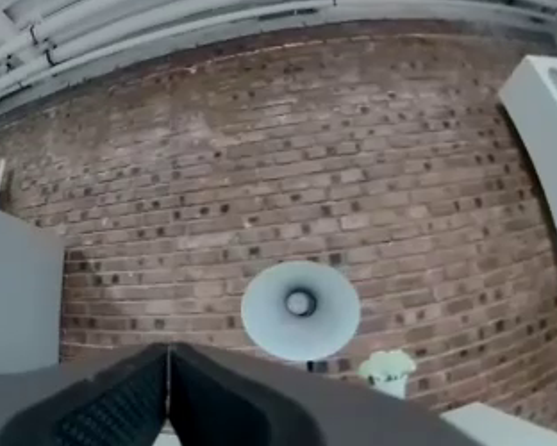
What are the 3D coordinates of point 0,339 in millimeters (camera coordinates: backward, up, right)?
(-469, -375, -755)

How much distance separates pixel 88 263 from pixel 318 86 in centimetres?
128.4

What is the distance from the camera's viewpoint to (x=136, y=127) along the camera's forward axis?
109.7 centimetres

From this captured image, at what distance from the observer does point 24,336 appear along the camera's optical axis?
568 mm

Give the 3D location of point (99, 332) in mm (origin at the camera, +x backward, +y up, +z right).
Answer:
(-833, -444, -647)

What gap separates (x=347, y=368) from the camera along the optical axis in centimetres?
88.8

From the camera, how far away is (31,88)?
1119mm

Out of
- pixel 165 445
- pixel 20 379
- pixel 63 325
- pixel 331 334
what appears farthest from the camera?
pixel 63 325

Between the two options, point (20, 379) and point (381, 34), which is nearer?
point (20, 379)

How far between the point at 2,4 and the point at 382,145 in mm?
2228

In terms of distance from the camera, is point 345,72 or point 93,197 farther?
point 345,72

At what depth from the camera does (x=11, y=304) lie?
21.02 inches

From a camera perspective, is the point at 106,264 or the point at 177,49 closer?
the point at 106,264

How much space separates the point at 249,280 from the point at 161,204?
0.456 m

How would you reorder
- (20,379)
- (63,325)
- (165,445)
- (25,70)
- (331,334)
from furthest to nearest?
(25,70) > (63,325) > (165,445) > (331,334) > (20,379)

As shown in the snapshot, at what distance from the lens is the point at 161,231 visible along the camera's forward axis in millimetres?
966

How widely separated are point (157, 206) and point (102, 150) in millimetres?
443

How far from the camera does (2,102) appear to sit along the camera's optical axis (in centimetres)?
107.7

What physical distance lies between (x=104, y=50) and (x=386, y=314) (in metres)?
1.704

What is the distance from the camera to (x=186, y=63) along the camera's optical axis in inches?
48.44

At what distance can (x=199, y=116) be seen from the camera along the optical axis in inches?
44.37

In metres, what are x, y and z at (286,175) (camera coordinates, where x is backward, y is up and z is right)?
(-1.065, 0.180, 0.035)

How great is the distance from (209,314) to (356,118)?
981 millimetres
